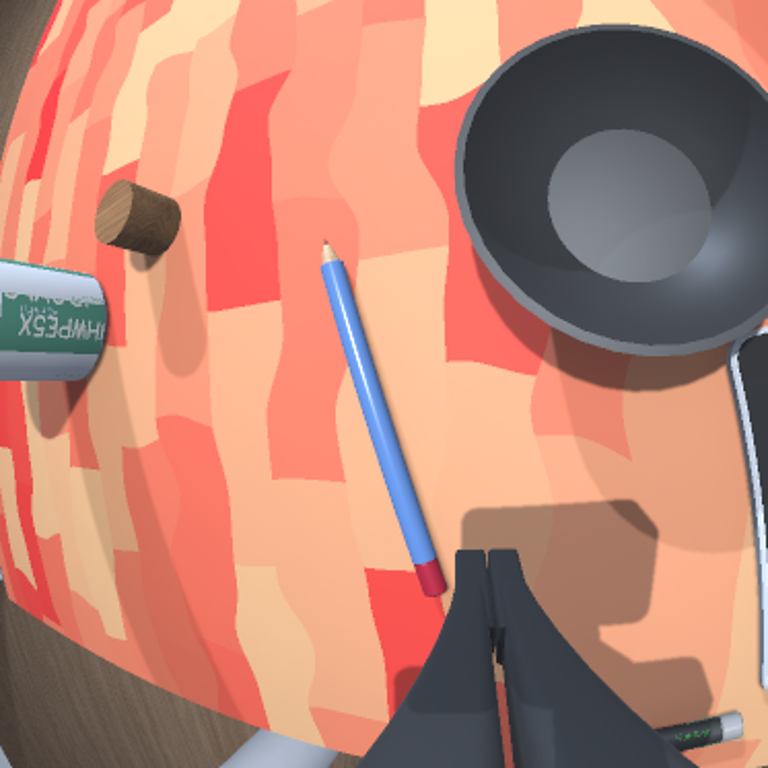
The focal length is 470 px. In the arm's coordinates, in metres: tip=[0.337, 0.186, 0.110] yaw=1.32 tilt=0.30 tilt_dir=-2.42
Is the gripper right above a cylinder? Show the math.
Cylinder: pixel (136, 219)
Spot straight below the gripper: (504, 528)
Error right in the picture: about -0.162 m
Error up in the picture: about 0.134 m
Picture right, in the arm's axes = (cos(yaw), sin(yaw)) = (cos(1.32), sin(1.32)) = (0.248, 0.969)
Picture up, in the arm's axes = (-sin(yaw), cos(yaw)) = (-0.969, 0.248)
Move = error right * picture right + error up * picture up = -0.162 * (0.248, 0.969) + 0.134 * (-0.969, 0.248) = (-0.170, -0.124) m
Goal = tip + move = (0.337, 0.186) + (-0.170, -0.124) = (0.167, 0.062) m
Length of the move = sqrt((-0.170)^2 + (-0.124)^2) = 0.210 m
Lined up (within 0.02 m)? 0.210 >= 0.02, so no
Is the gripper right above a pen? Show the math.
Pen: pixel (381, 425)
Spot straight below the gripper: (504, 528)
Error right in the picture: about -0.043 m
Error up in the picture: about 0.039 m
Picture right, in the arm's axes = (cos(yaw), sin(yaw)) = (cos(1.32), sin(1.32)) = (0.248, 0.969)
Picture up, in the arm's axes = (-sin(yaw), cos(yaw)) = (-0.969, 0.248)
Move = error right * picture right + error up * picture up = -0.043 * (0.248, 0.969) + 0.039 * (-0.969, 0.248) = (-0.048, -0.032) m
Goal = tip + move = (0.337, 0.186) + (-0.048, -0.032) = (0.289, 0.154) m
Length of the move = sqrt((-0.048)^2 + (-0.032)^2) = 0.058 m
Lined up (within 0.02 m)? 0.058 >= 0.02, so no
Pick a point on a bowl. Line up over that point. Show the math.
Bowl: pixel (635, 190)
Spot straight below the gripper: (504, 528)
Error right in the picture: about 0.050 m
Error up in the picture: about 0.121 m
Picture right, in the arm's axes = (cos(yaw), sin(yaw)) = (cos(1.32), sin(1.32)) = (0.248, 0.969)
Picture up, in the arm's axes = (-sin(yaw), cos(yaw)) = (-0.969, 0.248)
Move = error right * picture right + error up * picture up = 0.050 * (0.248, 0.969) + 0.121 * (-0.969, 0.248) = (-0.105, 0.078) m
Goal = tip + move = (0.337, 0.186) + (-0.105, 0.078) = (0.232, 0.264) m
Length of the move = sqrt((-0.105)^2 + 0.078^2) = 0.131 m
Lined up already (within 0.02 m)? 0.131 >= 0.02, so no
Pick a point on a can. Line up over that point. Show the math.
Can: pixel (1, 320)
Spot straight below the gripper: (504, 528)
Error right in the picture: about -0.219 m
Error up in the picture: about 0.088 m
Picture right, in the arm's axes = (cos(yaw), sin(yaw)) = (cos(1.32), sin(1.32)) = (0.248, 0.969)
Picture up, in the arm's axes = (-sin(yaw), cos(yaw)) = (-0.969, 0.248)
Move = error right * picture right + error up * picture up = -0.219 * (0.248, 0.969) + 0.088 * (-0.969, 0.248) = (-0.140, -0.190) m
Goal = tip + move = (0.337, 0.186) + (-0.140, -0.190) = (0.197, -0.004) m
Length of the move = sqrt((-0.140)^2 + (-0.190)^2) = 0.236 m
Lined up already (within 0.02 m)? 0.236 >= 0.02, so no
